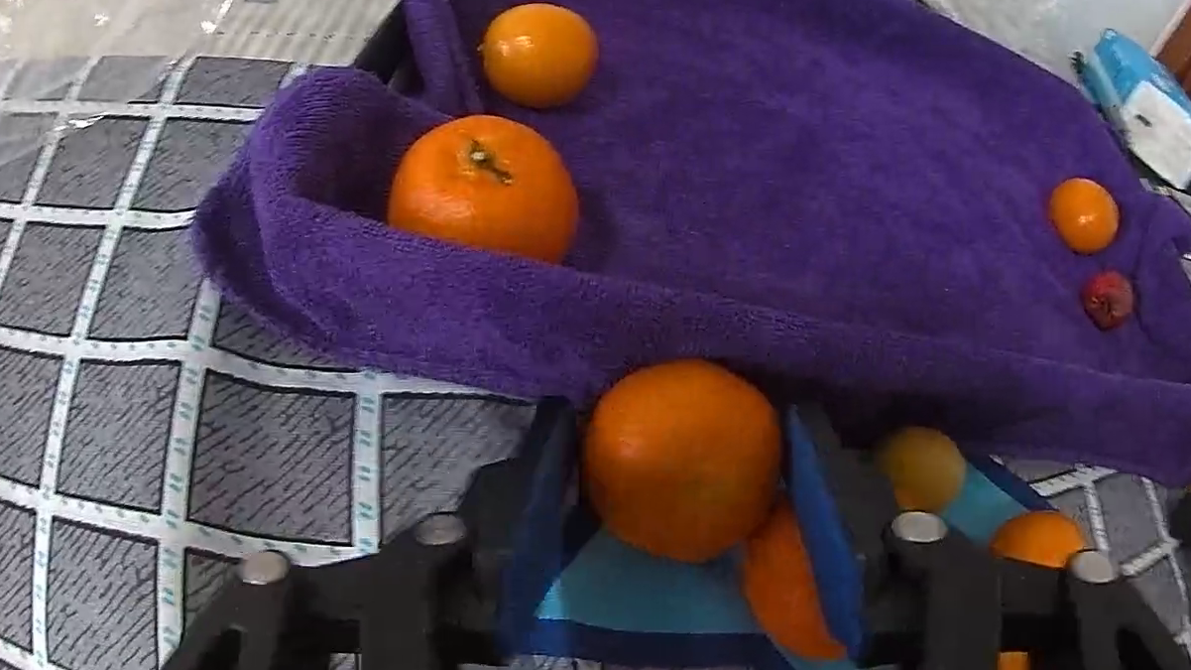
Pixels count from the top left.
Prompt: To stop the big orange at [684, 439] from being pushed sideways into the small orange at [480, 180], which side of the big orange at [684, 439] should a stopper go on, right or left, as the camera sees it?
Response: left

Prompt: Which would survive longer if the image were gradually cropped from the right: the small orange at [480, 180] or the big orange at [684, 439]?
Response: the small orange

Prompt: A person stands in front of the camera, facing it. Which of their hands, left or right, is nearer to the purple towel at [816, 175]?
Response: left

